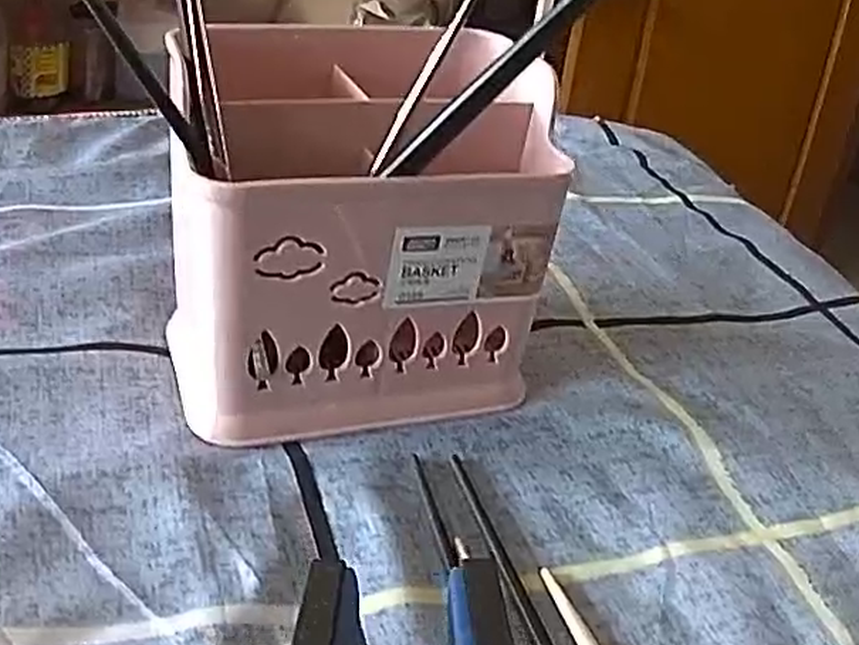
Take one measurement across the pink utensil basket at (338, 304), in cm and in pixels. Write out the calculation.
Actual size ≈ 17.1 cm
Edge pixels: (368, 428), (371, 29)
Size in pixels = √((371 - 368)² + (428 - 29)²) = 399 px
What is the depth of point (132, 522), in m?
0.291
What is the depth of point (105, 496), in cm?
29.6
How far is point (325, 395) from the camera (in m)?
0.345
